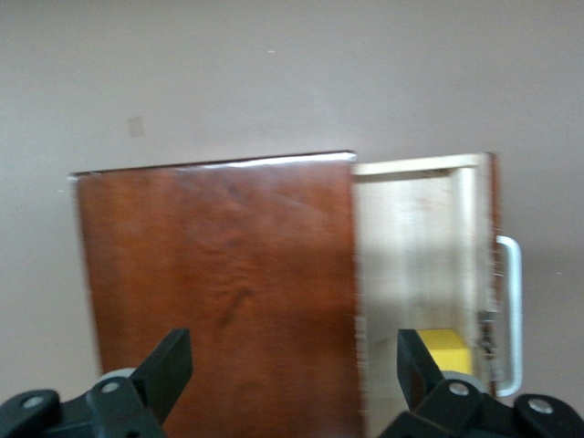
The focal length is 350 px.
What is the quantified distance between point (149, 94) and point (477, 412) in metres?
0.56

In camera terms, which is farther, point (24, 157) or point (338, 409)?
point (24, 157)

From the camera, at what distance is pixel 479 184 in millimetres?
315

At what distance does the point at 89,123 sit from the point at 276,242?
1.369 ft

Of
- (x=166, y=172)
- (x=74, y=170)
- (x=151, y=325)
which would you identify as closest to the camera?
(x=166, y=172)

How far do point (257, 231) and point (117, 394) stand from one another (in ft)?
0.68

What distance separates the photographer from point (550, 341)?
48.4 centimetres

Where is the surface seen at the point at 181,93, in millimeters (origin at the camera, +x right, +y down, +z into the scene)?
(-166, -189, 515)

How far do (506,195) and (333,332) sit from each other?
0.33 metres

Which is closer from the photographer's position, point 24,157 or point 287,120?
point 287,120

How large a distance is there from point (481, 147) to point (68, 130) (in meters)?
0.61

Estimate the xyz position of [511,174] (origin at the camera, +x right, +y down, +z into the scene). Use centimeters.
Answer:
(28.7, -6.4, 46.5)

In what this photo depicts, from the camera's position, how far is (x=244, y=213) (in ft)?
1.01

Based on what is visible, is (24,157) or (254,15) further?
(24,157)

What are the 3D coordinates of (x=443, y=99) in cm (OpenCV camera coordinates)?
(19.6, -16.3, 46.6)

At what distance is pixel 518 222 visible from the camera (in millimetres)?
471

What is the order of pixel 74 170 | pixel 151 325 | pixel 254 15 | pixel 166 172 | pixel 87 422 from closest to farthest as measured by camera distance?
pixel 87 422
pixel 166 172
pixel 151 325
pixel 254 15
pixel 74 170

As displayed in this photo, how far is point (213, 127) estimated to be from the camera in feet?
1.69

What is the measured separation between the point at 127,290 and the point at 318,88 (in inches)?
13.77

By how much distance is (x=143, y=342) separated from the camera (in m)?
0.34

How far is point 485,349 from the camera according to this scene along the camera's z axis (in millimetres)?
332

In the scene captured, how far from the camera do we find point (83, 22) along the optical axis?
0.52 metres

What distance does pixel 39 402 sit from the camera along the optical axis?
0.329 feet
